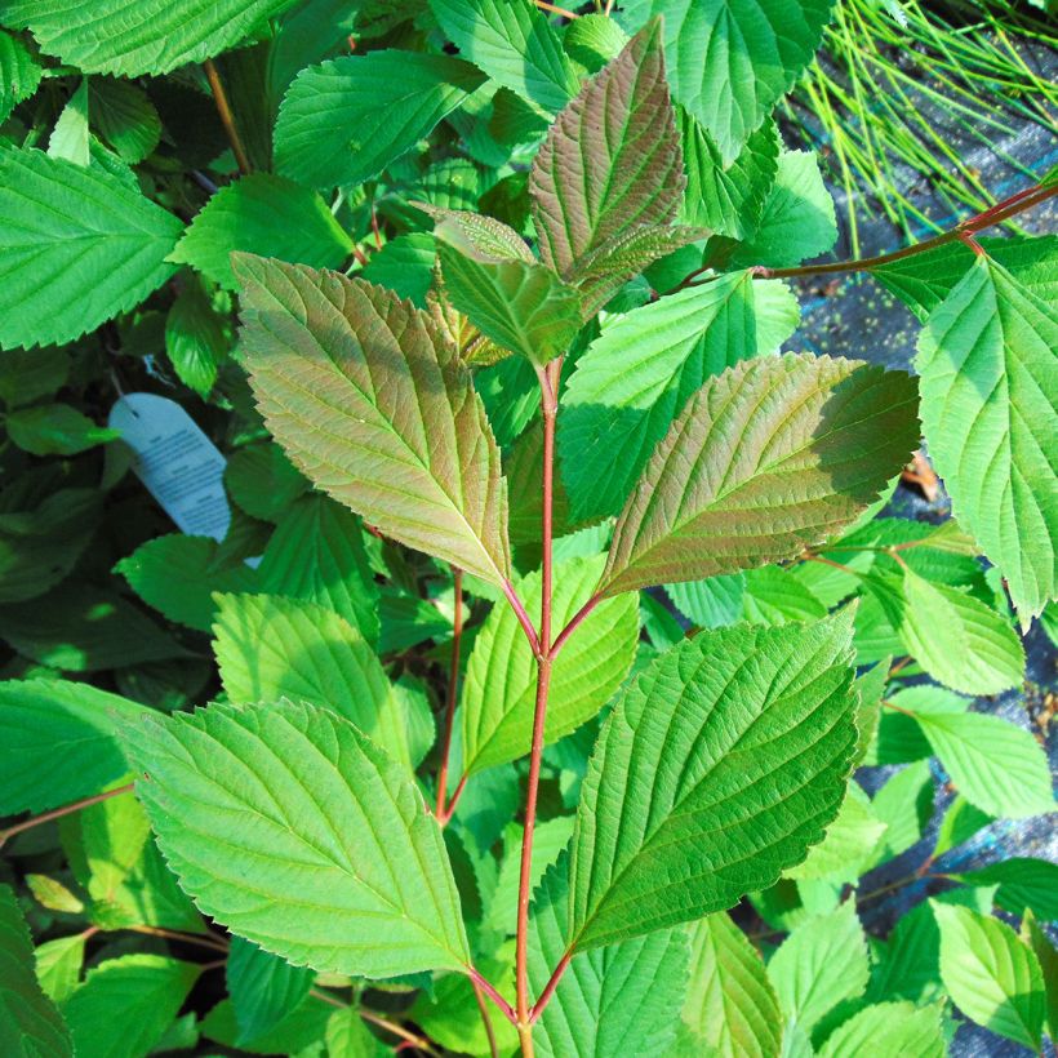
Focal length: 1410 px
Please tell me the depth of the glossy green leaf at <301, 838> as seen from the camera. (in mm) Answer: approx. 305 millimeters
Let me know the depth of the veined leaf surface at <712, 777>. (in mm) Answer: approx. 314 millimeters
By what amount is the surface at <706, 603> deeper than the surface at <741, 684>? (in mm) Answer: approx. 142 millimeters
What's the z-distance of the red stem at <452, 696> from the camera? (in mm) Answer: approx. 424 millimeters
